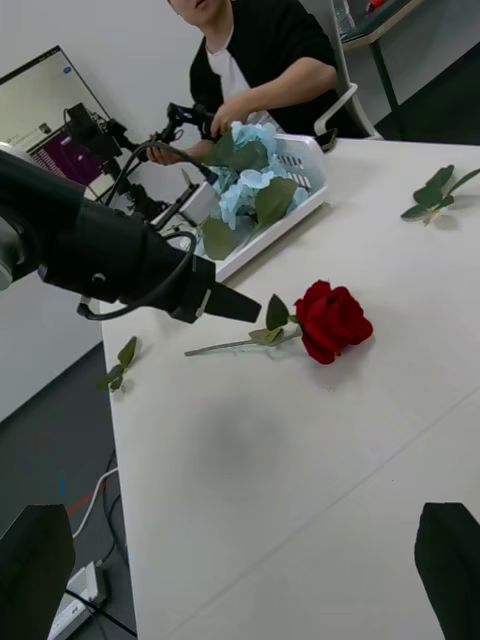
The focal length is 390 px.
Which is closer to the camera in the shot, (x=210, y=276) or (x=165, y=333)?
(x=210, y=276)

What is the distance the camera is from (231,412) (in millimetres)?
506

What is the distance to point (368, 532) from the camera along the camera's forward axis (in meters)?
0.32

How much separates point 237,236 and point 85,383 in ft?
6.67

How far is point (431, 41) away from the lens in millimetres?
2546

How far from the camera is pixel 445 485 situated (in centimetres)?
31.6

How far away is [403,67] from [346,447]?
3006 millimetres

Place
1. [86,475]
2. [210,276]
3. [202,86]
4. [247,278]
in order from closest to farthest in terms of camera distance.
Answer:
[210,276]
[247,278]
[202,86]
[86,475]

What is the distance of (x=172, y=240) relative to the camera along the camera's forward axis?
92.6cm

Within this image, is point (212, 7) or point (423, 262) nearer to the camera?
point (423, 262)

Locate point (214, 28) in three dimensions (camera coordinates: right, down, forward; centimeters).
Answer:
(-5.5, -79.3, 105.1)

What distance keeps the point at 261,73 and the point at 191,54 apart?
1.37 metres

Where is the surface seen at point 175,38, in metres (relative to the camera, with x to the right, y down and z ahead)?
(-0.321, -1.533, 2.105)

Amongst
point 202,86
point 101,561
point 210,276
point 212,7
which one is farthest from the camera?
point 101,561

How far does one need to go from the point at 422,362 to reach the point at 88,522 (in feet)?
5.50

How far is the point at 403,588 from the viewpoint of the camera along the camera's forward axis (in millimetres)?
285

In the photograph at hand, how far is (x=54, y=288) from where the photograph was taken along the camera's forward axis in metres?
2.43

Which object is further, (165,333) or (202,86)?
(202,86)

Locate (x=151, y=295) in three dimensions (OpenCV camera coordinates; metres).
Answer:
(-0.076, -0.024, 0.357)

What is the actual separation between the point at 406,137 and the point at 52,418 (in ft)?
8.34

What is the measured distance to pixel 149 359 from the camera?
0.71 meters

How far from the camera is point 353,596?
0.30 meters

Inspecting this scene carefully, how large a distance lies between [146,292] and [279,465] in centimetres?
22.6
